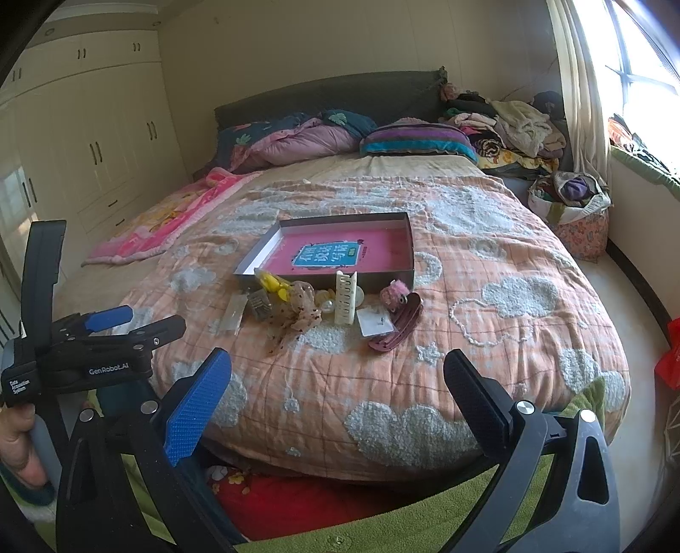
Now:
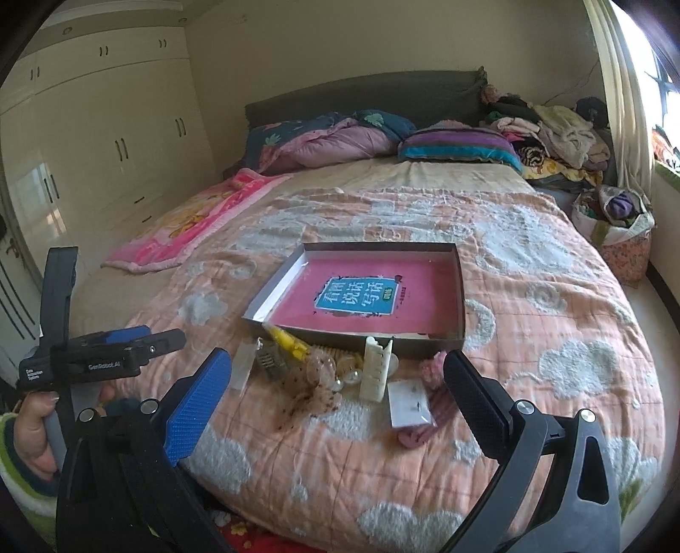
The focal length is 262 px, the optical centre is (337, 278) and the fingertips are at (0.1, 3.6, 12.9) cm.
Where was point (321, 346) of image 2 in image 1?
[302, 280]
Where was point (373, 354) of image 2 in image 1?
[343, 282]
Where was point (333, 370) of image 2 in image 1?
[312, 296]
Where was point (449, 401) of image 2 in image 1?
[407, 318]
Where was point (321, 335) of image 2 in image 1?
[300, 277]
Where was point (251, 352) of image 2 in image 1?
[242, 300]
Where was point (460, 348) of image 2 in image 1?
[412, 280]
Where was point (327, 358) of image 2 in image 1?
[307, 286]
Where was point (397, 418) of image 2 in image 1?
[366, 330]
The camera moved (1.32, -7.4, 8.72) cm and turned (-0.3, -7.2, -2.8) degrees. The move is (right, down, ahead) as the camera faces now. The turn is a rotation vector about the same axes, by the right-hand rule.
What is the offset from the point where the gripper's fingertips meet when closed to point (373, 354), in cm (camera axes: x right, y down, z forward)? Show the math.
In image 1: (343, 282)
Lens distortion: small
Without the rotation = (343, 282) rotated by (0.3, 7.2, 2.8) degrees = (376, 282)
Shift in y = 282 - 354 = -72 px
Pixels from centre = 282 - 278 = 4 px
Depth = (focal length · move down - pixels from centre · move ahead) / shift = (262 · (-7.4) - 4 · 8.72) / (-72) = (-1938.8 - 34.88) / (-72) = -1973.68 / (-72) = 27.4 cm
Right of the camera ≈ 3.9 cm
Down from the camera ≈ 8.2 cm
From the fingertips = (right, down, depth) - fingertips = (3.9, 8.2, 27.4) - (0.1, 3.6, 12.9) = (3.8, 4.6, 14.5) cm
Between the fingers? no
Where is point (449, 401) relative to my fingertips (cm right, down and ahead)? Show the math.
In image 1: (407, 318)
Lens distortion: too large to triangulate
Depth ≈ 23.8 cm
Right of the camera ≈ 11.9 cm
Down from the camera ≈ 13.1 cm
From the fingertips = (right, down, depth) - fingertips = (11.9, 13.1, 23.8) - (0.1, 3.6, 12.9) = (11.8, 9.5, 10.9) cm
Between the fingers? no
